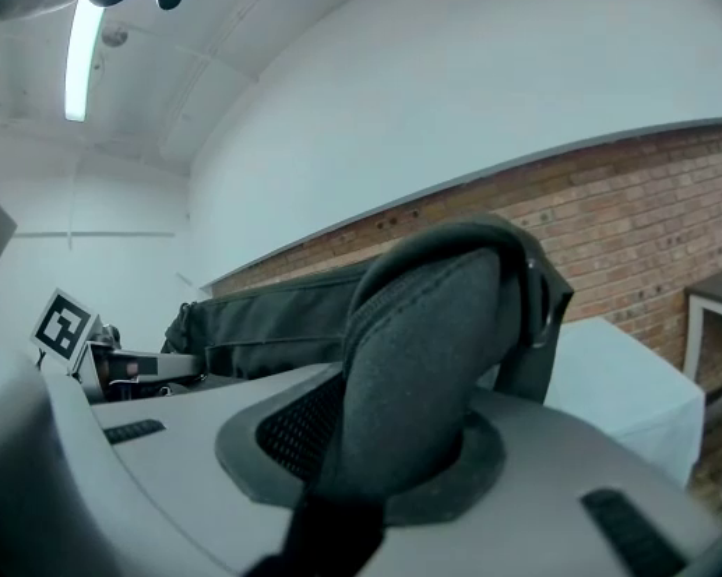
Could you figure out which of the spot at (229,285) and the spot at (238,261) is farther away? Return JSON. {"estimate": "spot at (229,285)"}
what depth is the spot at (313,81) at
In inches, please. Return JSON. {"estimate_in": 36.3}
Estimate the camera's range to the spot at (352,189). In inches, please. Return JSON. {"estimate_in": 35.9}
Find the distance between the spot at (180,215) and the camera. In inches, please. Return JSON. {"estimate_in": 79.4}
